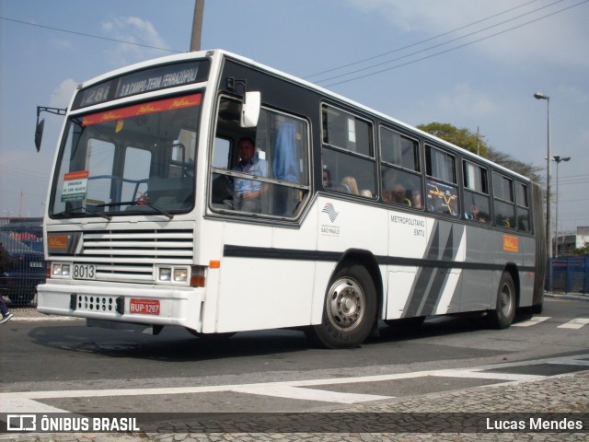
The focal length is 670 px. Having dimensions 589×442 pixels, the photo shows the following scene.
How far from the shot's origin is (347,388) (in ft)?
18.5

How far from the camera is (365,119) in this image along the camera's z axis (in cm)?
899

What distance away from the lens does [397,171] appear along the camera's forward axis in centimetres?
955

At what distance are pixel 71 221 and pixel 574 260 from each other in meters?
29.4

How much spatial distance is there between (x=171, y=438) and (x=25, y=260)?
10.8 metres

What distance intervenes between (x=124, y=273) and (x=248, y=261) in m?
1.27

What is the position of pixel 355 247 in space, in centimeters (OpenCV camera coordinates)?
(76, 33, 836)

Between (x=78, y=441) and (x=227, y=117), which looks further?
(x=227, y=117)

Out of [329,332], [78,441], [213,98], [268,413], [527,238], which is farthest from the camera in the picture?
[527,238]

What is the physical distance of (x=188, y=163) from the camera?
261 inches

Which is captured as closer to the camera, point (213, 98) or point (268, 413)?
point (268, 413)

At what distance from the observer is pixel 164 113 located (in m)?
7.00

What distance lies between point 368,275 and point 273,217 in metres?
2.09

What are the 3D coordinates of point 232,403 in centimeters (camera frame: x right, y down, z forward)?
(-45, 132, 485)

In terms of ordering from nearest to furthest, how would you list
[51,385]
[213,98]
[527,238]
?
[51,385], [213,98], [527,238]

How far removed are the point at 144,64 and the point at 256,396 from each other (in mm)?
4030

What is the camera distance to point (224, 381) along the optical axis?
19.2ft

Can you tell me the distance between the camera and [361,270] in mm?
8555

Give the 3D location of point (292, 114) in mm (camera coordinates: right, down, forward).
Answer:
(-26, -1209, 7609)

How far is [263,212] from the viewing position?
7047 millimetres

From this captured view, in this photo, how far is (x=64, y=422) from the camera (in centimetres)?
394

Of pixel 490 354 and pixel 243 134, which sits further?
pixel 490 354

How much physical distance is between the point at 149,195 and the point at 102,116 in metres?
1.32
